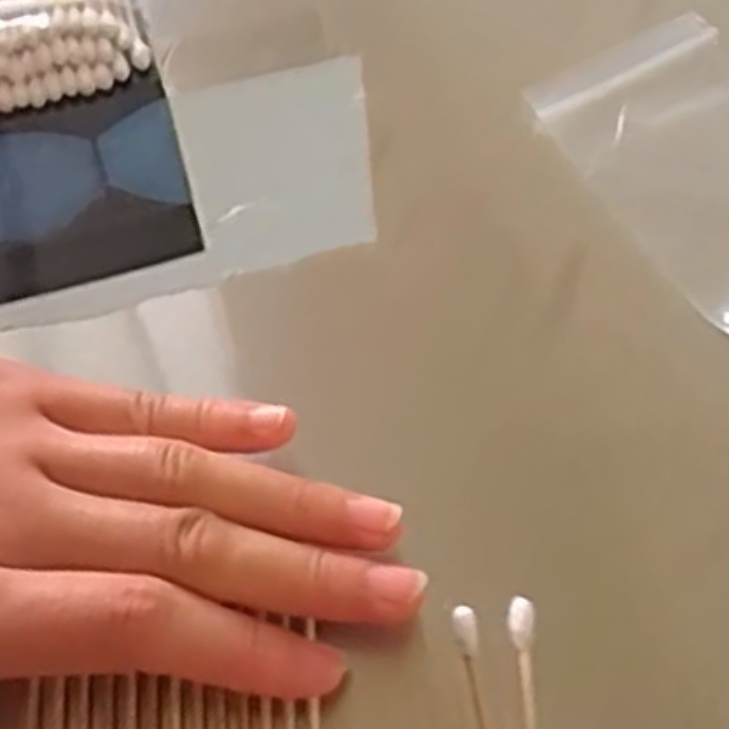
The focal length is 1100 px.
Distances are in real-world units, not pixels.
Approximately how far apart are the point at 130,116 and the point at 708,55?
0.580ft

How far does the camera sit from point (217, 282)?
299 mm

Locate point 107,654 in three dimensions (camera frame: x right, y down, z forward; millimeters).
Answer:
(-51, 58, 225)

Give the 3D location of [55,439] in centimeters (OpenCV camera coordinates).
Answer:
(-6.8, 1.6, 24.9)

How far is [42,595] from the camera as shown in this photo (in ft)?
0.739

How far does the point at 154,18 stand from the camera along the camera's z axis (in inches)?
13.54

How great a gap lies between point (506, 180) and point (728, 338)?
0.077 metres

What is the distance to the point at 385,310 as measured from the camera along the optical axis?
0.297 meters

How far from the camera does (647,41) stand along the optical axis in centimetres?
33.4

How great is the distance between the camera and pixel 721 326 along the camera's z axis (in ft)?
0.929

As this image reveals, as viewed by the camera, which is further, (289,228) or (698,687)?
(289,228)

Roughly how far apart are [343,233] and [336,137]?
33 millimetres

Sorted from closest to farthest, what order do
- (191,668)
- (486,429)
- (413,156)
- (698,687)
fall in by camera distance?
(191,668) < (698,687) < (486,429) < (413,156)

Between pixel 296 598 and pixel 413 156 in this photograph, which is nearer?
pixel 296 598

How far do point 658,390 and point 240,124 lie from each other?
0.471 feet

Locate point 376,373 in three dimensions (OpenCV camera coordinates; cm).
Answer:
(0.3, 0.2, 29.4)

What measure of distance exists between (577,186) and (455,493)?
0.314 ft

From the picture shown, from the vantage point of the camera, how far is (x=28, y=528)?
9.23 inches

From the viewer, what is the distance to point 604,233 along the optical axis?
301 millimetres

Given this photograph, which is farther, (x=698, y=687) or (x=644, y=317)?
(x=644, y=317)

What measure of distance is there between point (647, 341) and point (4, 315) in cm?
16.9

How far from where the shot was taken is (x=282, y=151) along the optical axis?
319 millimetres

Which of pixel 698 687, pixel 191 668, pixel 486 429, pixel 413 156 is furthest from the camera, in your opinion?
pixel 413 156
